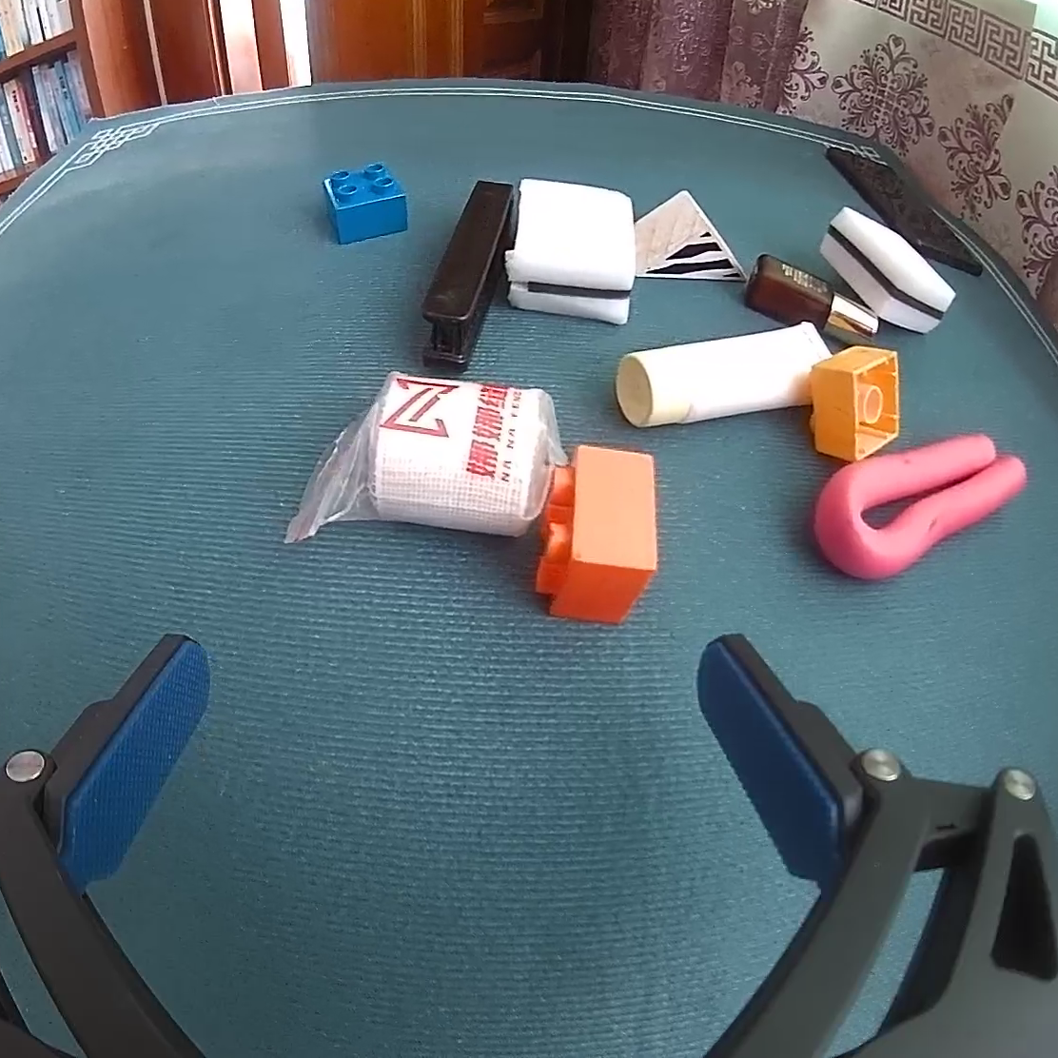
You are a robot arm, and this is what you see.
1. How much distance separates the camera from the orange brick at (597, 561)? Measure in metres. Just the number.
0.118
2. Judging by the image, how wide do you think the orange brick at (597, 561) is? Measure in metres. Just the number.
0.025
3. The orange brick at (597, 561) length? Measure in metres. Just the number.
0.042
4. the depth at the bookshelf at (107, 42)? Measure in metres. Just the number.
0.675
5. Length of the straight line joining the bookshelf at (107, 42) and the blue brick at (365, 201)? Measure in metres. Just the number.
0.965
